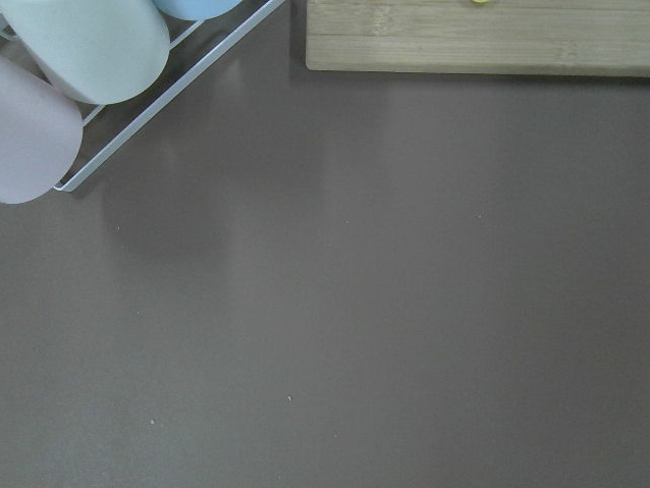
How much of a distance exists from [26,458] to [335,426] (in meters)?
0.25

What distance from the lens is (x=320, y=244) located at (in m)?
0.36

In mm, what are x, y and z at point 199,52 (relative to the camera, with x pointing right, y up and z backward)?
(-95, 145, -359)

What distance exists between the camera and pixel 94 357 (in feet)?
1.23

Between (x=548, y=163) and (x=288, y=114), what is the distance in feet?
0.65

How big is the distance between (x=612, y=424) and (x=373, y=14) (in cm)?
35.7

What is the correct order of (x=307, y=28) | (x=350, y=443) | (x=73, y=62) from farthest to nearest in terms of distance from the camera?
1. (x=350, y=443)
2. (x=307, y=28)
3. (x=73, y=62)

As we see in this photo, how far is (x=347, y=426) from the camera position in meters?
0.37

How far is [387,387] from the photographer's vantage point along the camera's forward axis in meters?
0.37

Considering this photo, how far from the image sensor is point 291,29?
0.36 m

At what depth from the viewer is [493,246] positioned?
0.36m

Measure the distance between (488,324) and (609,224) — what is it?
11.8cm

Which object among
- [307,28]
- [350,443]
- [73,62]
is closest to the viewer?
[73,62]

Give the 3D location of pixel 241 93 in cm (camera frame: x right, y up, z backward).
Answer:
(-6.3, 11.5, -36.2)

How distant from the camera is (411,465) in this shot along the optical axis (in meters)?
0.37

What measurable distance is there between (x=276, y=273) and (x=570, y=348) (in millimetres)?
232

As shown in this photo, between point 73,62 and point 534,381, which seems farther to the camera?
point 534,381

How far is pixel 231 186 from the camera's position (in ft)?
1.20

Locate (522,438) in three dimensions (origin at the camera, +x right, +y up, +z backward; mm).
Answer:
(152, -151, -365)

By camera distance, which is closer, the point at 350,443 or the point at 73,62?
the point at 73,62

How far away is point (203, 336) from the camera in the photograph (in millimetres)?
370

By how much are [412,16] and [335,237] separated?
168 mm
